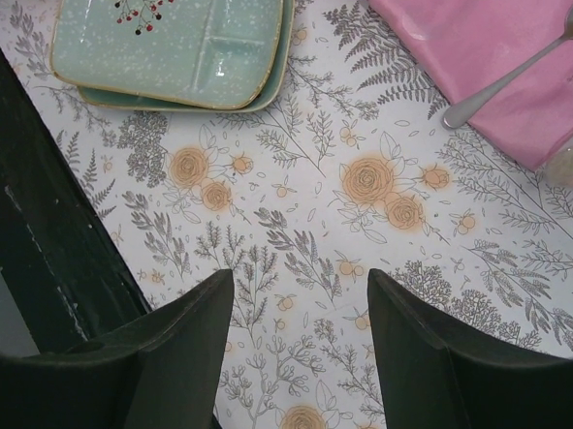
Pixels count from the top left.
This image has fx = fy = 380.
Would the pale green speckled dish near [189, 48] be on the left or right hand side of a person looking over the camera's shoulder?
left
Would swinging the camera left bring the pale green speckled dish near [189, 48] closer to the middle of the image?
yes
